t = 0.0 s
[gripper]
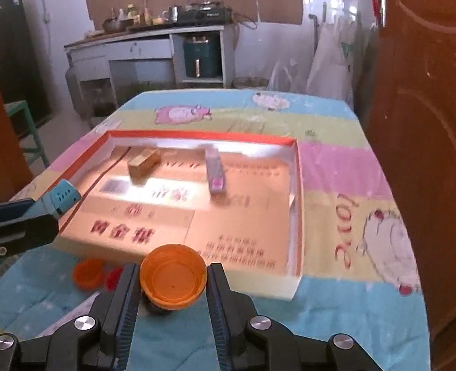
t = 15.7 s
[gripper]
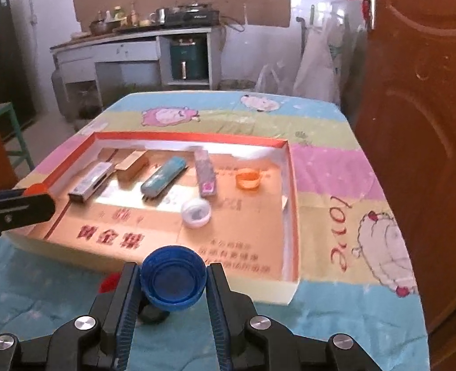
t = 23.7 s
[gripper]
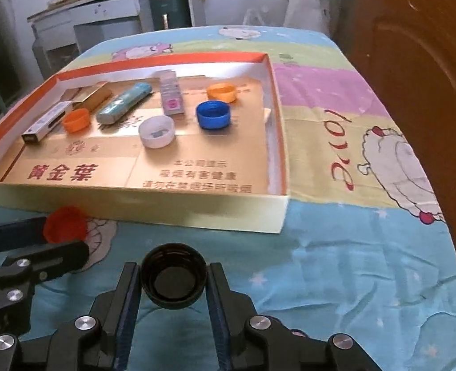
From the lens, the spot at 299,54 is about 40.3 cm away.
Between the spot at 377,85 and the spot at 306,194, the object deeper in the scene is the spot at 377,85.
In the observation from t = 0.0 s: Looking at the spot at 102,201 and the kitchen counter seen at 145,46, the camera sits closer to the spot at 102,201.
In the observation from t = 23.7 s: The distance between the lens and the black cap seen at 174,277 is 12.2 cm.
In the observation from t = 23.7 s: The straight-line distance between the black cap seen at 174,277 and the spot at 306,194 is 11.0 cm.
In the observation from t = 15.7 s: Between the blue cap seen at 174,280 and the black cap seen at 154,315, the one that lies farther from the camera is the black cap.
